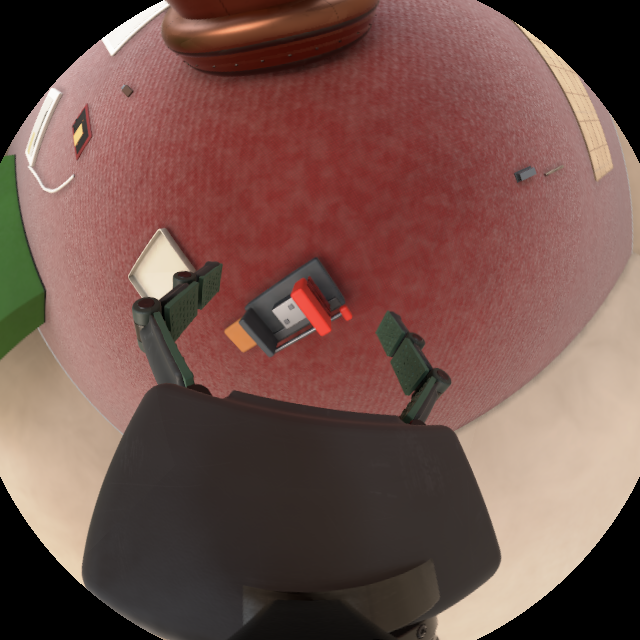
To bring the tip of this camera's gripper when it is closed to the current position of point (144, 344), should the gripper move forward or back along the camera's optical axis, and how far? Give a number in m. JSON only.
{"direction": "back", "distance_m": 0.097}

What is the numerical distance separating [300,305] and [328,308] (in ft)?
0.288

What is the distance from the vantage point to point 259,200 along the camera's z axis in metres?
0.424

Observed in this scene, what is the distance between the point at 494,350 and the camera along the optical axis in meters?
0.617

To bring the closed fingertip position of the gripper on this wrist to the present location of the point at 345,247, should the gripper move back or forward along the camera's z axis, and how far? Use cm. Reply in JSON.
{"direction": "forward", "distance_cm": 30.7}

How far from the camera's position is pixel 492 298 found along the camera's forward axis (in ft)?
1.716

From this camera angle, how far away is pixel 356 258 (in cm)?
48.8

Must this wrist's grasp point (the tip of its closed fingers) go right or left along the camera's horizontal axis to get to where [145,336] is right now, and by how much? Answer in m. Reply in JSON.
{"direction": "left", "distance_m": 0.066}

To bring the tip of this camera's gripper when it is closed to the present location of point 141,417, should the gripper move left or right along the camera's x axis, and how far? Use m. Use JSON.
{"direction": "left", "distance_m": 0.024}

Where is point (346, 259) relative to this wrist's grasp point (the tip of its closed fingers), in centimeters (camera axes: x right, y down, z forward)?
(7.5, -12.6, 32.0)

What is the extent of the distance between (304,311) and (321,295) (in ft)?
0.275

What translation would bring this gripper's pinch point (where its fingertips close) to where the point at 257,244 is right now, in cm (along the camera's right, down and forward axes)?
(-13.6, -16.3, 30.4)

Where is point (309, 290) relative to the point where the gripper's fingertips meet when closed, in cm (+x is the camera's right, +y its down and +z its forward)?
(-0.8, -4.1, 24.5)

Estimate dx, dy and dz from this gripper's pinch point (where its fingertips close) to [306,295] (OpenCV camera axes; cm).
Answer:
(-1.2, -2.7, 21.1)

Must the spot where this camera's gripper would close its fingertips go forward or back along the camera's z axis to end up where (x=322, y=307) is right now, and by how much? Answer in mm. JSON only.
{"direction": "forward", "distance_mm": 268}

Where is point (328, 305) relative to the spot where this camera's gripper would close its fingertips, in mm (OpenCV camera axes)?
(31, -16, 302)

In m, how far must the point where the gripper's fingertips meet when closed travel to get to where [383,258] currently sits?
0.380

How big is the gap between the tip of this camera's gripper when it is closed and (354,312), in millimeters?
397

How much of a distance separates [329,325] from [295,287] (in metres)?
0.097

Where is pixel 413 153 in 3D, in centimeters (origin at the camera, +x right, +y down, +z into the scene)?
(21.7, -38.7, 36.0)
